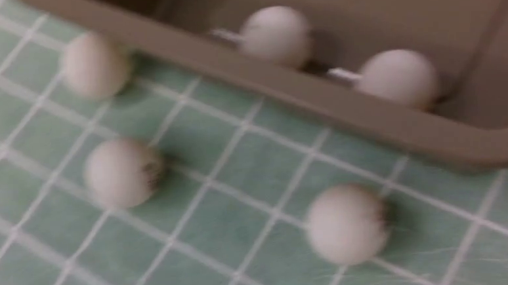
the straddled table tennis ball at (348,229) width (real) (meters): 0.037
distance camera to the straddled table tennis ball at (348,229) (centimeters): 24.5
